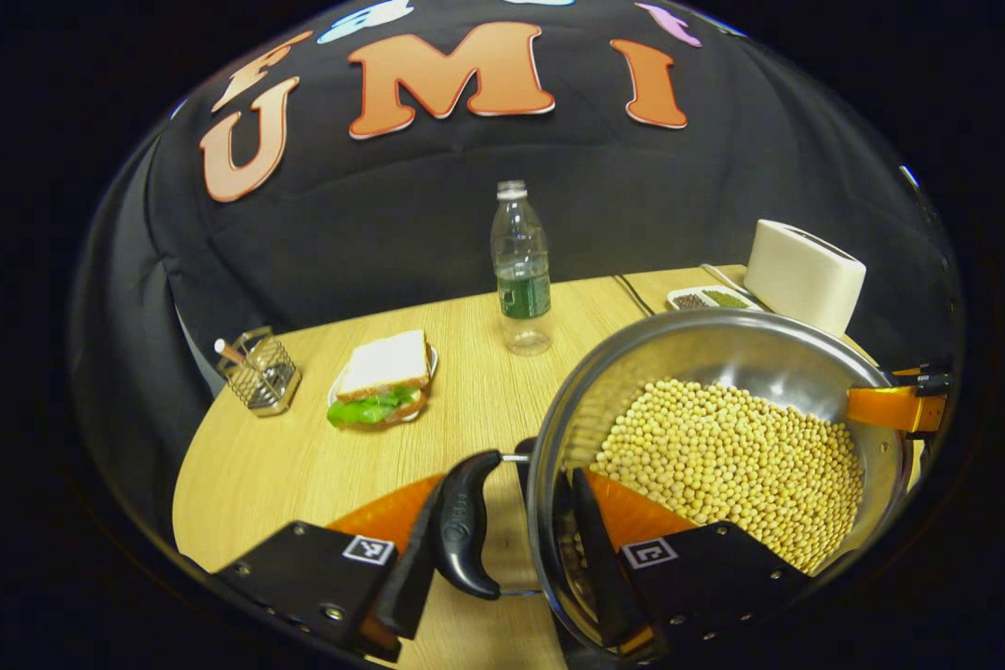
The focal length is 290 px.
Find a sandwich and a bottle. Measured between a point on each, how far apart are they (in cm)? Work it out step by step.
Sandwich: at (384, 378), depth: about 27.2 cm
Bottle: at (516, 234), depth: about 25.4 cm
Difference across the image: about 20.2 cm
Depth difference = 27.2 - 25.4 = 1.8 cm
Straight-line distance = sqrt(difference across the image^2 + depth difference^2) = sqrt(20.2^2 + 1.8^2) = 20.3 cm
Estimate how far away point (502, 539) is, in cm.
17.2
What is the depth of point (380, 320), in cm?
45.0
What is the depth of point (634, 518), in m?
0.081
